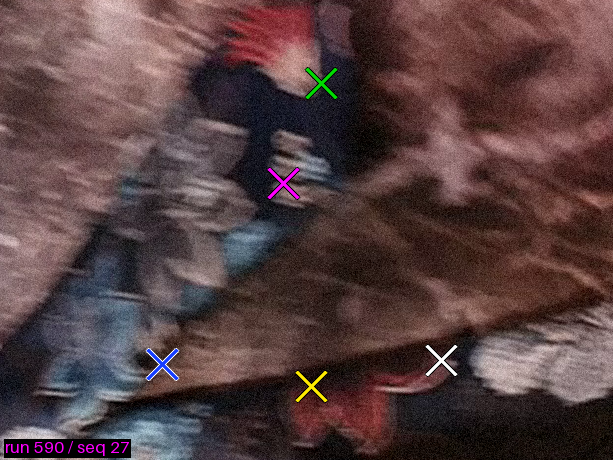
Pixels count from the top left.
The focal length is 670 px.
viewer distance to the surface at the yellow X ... 10.5 cm
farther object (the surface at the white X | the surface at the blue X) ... the surface at the blue X
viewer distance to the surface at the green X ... 9.4 cm
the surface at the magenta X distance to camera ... 10.0 cm
